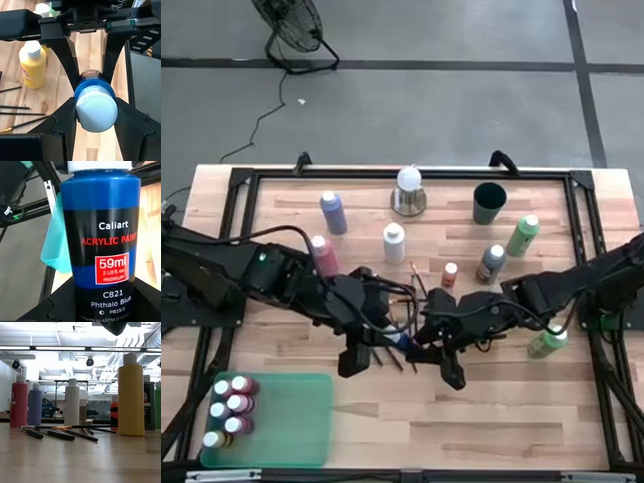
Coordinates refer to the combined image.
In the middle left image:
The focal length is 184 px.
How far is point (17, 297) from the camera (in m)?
1.61
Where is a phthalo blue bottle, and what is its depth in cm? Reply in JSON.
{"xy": [100, 249], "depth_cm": 7.1}
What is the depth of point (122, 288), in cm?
7.7
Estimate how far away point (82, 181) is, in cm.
6.4
